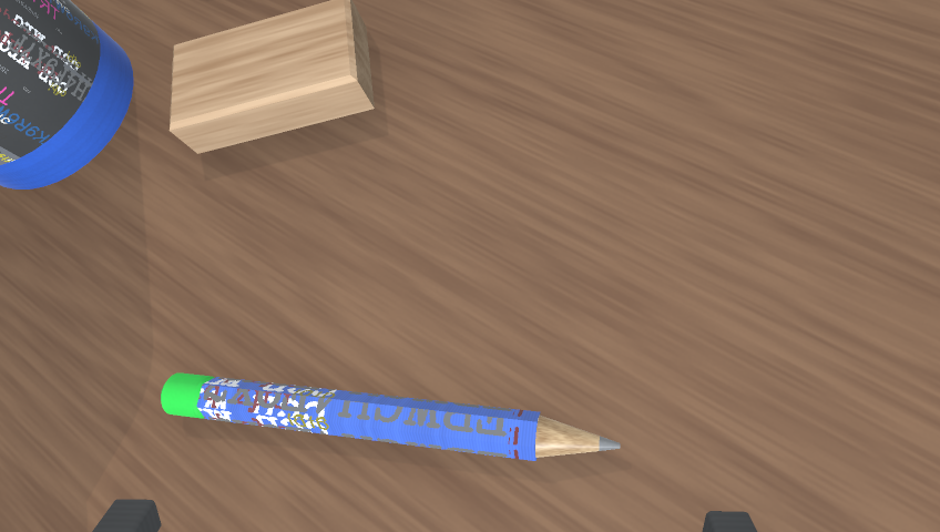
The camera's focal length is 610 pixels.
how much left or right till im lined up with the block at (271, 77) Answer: Estimate: 2.0 inches to the left.
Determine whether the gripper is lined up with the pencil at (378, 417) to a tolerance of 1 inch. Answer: Yes
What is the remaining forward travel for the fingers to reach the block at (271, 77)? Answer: Close to 3.6 inches.
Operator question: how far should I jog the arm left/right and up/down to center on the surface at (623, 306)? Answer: It needs 1.7 inches to the right and 1.0 inches up.
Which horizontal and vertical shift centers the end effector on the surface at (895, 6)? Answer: 4.6 inches to the right and 3.6 inches up in the gripper's own frame.
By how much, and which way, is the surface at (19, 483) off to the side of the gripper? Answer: 4.5 inches to the left, approximately.
